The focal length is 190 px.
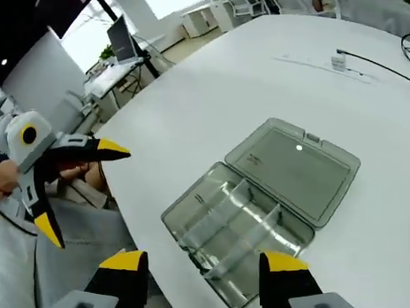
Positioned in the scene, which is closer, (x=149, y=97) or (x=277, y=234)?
(x=277, y=234)

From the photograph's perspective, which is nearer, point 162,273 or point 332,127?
point 162,273

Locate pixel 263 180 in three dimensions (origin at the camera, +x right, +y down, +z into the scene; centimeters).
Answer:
(7.7, 3.3, 23.3)

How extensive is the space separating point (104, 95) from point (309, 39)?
2.751 ft

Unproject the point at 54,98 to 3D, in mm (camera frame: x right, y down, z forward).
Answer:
(-3664, -1457, 3327)

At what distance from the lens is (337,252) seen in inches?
6.21

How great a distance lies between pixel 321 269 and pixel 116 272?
21.3 cm

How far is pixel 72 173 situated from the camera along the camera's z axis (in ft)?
3.083

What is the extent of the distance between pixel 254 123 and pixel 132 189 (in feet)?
0.944

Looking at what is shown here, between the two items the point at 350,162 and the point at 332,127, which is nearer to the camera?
the point at 350,162

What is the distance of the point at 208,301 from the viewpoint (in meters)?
0.183

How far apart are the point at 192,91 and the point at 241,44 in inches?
13.38

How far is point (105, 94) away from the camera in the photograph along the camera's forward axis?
69.4cm

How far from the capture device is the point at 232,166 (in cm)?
25.5

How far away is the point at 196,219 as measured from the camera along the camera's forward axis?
268 mm

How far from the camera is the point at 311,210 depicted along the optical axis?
0.596ft

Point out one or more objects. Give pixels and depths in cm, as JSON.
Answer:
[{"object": "open plastic box", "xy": [295, 171], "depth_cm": 22.6}]

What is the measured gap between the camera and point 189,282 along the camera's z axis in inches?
8.23
